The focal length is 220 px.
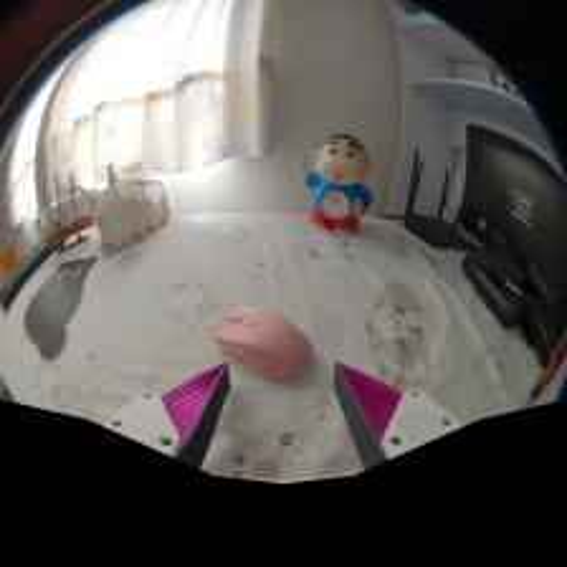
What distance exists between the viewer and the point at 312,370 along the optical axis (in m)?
0.217

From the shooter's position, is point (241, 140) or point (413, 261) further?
point (241, 140)

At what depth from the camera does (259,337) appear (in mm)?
205

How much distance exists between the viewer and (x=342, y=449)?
0.147 m

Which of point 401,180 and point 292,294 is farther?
point 401,180

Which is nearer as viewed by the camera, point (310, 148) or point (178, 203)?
point (310, 148)

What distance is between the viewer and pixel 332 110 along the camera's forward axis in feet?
1.857

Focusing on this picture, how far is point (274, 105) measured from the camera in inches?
19.74

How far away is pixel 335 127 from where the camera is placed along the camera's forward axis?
1.993 ft

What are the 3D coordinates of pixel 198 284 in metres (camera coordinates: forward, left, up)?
(0.315, 0.127, -0.003)

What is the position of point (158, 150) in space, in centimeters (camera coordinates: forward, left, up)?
(52.4, 40.1, 42.1)

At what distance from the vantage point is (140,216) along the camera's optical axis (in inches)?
16.05

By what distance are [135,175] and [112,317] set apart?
2.069 ft

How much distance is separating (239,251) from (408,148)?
731mm

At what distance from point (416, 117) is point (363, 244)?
63.0 centimetres

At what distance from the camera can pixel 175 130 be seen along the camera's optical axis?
1.576 feet

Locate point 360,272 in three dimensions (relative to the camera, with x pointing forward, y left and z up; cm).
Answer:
(36.3, -13.1, 1.8)

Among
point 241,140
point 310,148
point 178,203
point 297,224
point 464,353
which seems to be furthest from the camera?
point 178,203

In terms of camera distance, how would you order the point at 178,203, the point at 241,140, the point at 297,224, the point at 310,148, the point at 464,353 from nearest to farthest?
the point at 464,353 → the point at 297,224 → the point at 241,140 → the point at 310,148 → the point at 178,203

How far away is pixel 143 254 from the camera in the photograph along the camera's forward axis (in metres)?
0.375

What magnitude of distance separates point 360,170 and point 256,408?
0.432 m

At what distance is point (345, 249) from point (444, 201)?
485 millimetres

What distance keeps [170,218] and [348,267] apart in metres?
0.458
